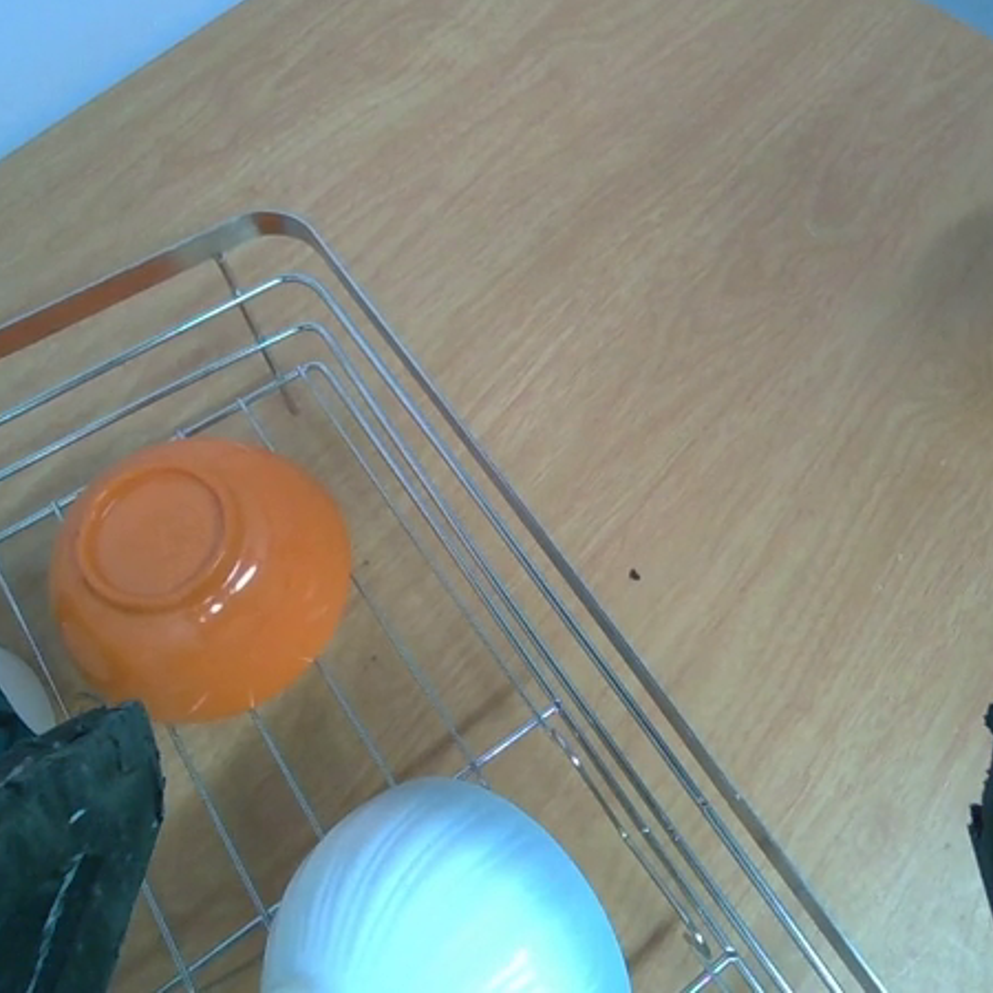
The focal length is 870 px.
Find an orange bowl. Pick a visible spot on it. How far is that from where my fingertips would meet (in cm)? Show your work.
Where the fingertips would meet: pixel (561, 763), depth ≈ 9.5 cm
Orange bowl: pixel (201, 557), depth ≈ 30.3 cm
Ahead = object depth - fingertip depth = 30.3 - 9.5 = 20.8 cm
Right of the fingertips ≈ -12.5 cm
Down from the fingertips ≈ 0.1 cm
Distance = √(ahead² + right² + down²) = √(20.8² + (-12.5)² + 0.1²) = 24.3 cm
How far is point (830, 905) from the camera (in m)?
0.341
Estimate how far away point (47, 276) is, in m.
0.441
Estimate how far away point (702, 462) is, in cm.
41.9
